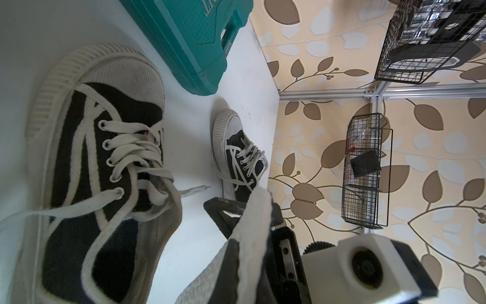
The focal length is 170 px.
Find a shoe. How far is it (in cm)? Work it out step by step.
Pixel: (242, 162)
Opposite edges: (216, 160), (259, 149)
Size in pixels = √((259 - 216)² + (160 - 149)²) = 44 px
Real size ≈ 9.9 cm
Depth = focal length × real size / size in pixels = 170 × 9.9 / 44 = 38.2 cm
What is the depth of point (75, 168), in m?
0.121
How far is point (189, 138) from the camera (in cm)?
29.2
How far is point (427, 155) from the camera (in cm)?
62.2
